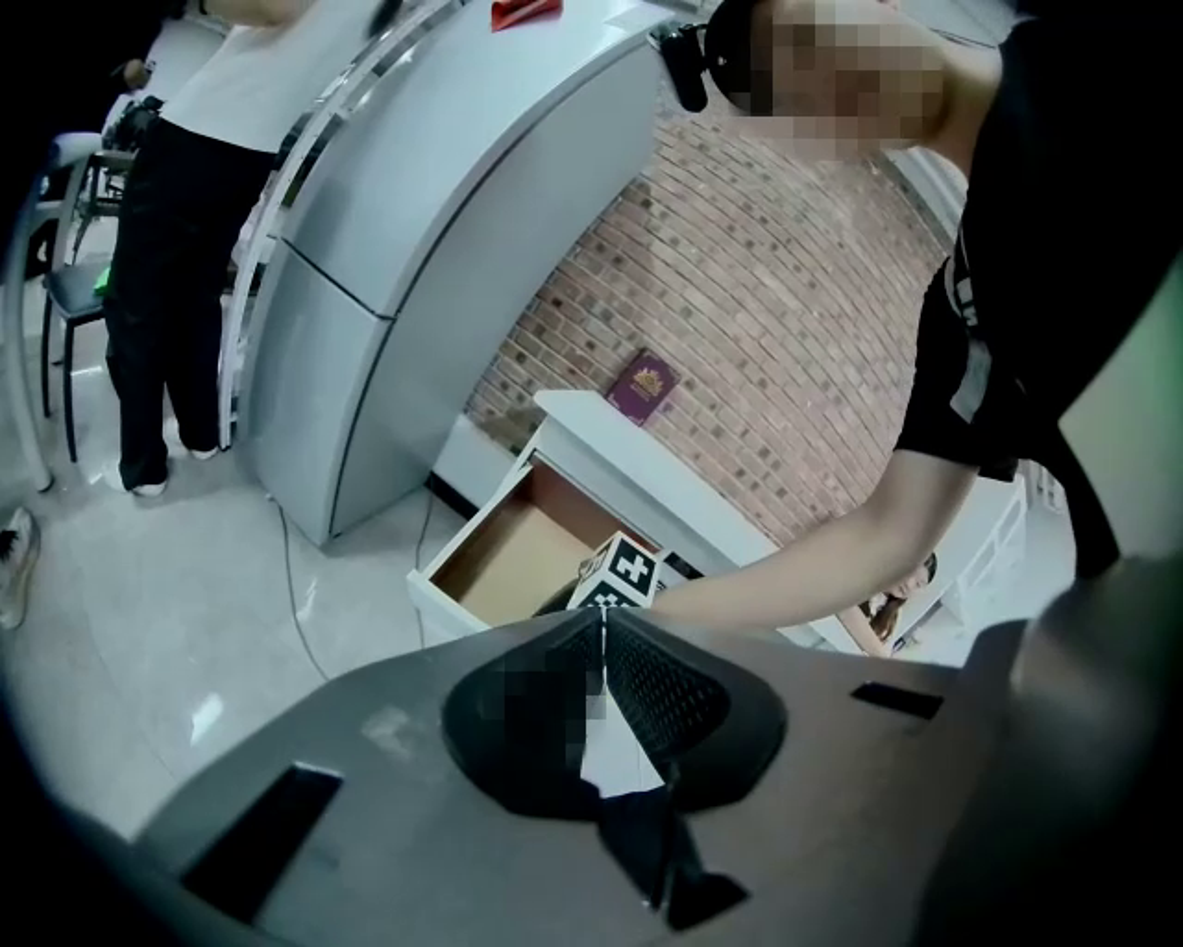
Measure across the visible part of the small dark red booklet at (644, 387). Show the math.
Physical span ≈ 15.3 cm
Edges: (625, 372), (661, 401)
Span in the image = √((661 - 625)² + (401 - 372)²) = 46 px
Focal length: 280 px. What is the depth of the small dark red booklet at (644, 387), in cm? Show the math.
Distance = focal length · physical span / span in the image = 280 · 15.3 / 46 = 93.1 cm
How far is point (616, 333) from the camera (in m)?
0.89
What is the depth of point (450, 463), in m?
1.06
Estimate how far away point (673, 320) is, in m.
0.86
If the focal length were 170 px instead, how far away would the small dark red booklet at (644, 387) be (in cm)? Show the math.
Distance = focal length · physical span / span in the image = 170 · 15.3 / 46 = 56.5 cm
